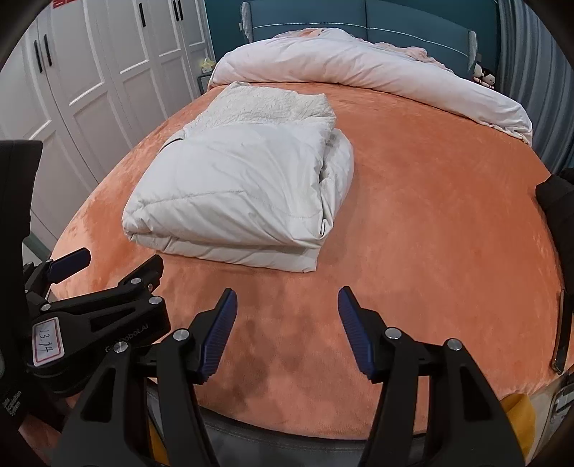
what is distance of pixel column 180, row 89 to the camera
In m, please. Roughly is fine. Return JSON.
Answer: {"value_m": 1.35}
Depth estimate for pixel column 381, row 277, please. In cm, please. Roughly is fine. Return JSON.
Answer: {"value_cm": 28}
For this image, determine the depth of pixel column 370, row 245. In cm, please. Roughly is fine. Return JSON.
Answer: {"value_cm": 31}
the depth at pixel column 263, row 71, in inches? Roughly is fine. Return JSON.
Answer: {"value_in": 34}
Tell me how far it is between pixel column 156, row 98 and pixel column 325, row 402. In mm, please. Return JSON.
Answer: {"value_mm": 1794}
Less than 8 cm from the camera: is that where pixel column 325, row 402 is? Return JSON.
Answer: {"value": false}
